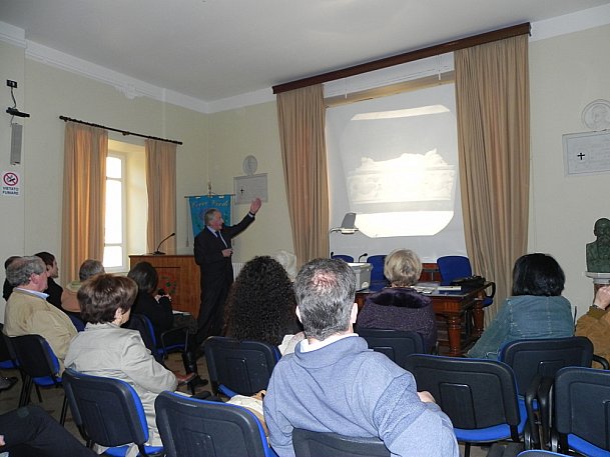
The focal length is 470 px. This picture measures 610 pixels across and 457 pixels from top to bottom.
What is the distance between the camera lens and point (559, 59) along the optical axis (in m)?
5.15

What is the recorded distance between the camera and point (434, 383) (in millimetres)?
1978

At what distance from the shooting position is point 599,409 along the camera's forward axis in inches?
64.9

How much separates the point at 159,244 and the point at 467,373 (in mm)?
5770

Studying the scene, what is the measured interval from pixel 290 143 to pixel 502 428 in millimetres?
5505

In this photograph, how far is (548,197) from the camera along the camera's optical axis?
524 cm

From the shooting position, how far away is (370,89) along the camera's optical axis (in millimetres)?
6370

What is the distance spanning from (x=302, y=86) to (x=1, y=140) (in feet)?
12.8

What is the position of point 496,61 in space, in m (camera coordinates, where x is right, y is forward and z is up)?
(2.22, 5.40, 1.94)

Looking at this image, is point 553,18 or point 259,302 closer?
point 259,302

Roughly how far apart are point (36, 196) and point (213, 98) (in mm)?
3303

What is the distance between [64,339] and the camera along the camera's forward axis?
295 centimetres

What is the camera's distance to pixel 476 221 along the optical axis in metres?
5.56

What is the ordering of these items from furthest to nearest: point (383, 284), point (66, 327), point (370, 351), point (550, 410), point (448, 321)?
point (383, 284) → point (448, 321) → point (66, 327) → point (550, 410) → point (370, 351)

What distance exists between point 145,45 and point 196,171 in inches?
98.0

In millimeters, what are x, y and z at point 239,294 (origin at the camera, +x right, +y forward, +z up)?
(-320, 2289, -325)

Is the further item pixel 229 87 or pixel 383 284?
pixel 229 87

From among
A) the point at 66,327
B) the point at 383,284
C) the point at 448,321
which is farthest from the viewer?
the point at 383,284

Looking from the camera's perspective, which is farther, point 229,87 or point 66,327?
point 229,87

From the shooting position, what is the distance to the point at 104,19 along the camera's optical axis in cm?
494

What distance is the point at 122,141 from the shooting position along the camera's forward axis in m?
6.55

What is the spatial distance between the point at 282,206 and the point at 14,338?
472 centimetres

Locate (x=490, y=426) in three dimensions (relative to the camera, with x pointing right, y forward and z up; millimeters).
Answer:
(797, 2003, -853)
